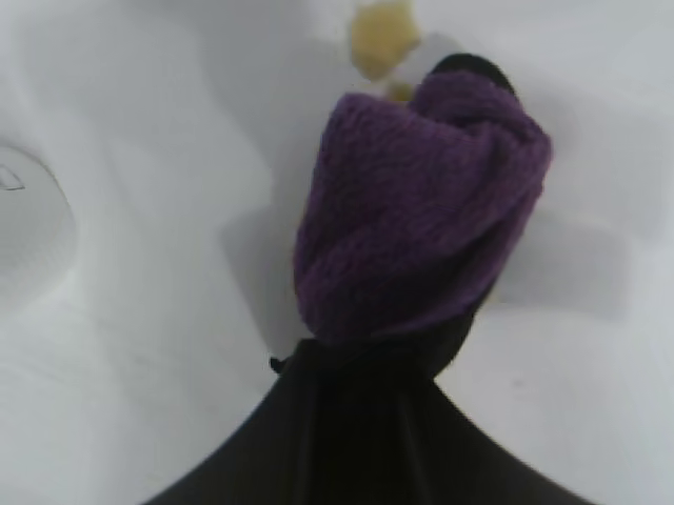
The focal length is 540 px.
[request] I want the one farther from the camera, the spot at pixel (x=312, y=49) or the spot at pixel (x=81, y=354).
[reply] spot at pixel (x=81, y=354)
[request] Can you tell how far the spot at pixel (x=127, y=84) is from the camera, in cm?
[reply] 16.9
[request] how far away is the spot at pixel (x=214, y=145) from the camera in this shot
I need it in cm.
[reply] 16.5
[request] Estimate the camera's range to the spot at pixel (x=169, y=273). I need it in cm.
[reply] 18.0
[request] Calculate the distance from the spot at pixel (x=214, y=145) to the spot at pixel (x=350, y=66). I need it in cm.
[reply] 4.8
[request] Tell me if the spot at pixel (x=350, y=66) is beyond 20 centimetres from the camera.
[reply] no
